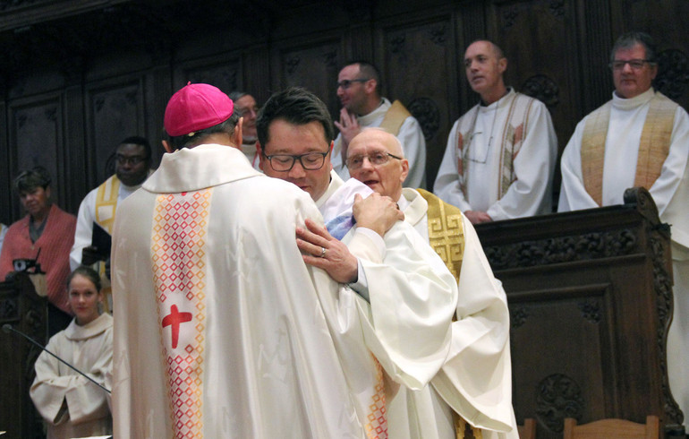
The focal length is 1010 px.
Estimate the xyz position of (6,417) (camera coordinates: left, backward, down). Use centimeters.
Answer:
(247, -742, 145)

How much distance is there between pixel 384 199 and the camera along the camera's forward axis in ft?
11.7

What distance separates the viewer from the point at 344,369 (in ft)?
10.1

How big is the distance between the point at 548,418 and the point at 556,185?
270cm

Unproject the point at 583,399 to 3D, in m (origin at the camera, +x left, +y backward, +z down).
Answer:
(-1.37, -5.82, 1.03)

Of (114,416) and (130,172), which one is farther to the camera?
(130,172)

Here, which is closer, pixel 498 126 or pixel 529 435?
pixel 529 435

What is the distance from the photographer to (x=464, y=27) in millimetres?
8680

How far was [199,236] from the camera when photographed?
3057 millimetres

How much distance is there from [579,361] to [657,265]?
0.74 metres

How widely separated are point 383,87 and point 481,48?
1.45m

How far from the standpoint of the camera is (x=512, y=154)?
7.67 metres

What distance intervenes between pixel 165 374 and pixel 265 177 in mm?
664

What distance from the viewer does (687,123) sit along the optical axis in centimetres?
704

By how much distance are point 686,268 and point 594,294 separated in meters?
1.16

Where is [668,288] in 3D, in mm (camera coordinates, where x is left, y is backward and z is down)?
(-1937, -6062, 409)

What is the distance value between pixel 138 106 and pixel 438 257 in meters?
7.01

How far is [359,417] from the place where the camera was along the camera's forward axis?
3066 mm

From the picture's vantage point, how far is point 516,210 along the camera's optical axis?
7293 mm

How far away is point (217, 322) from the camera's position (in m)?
3.00

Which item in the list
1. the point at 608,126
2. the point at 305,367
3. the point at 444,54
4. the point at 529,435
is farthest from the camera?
the point at 444,54

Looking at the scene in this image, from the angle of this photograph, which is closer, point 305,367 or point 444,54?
point 305,367

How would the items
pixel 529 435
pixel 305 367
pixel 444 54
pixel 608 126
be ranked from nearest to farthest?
pixel 305 367 → pixel 529 435 → pixel 608 126 → pixel 444 54
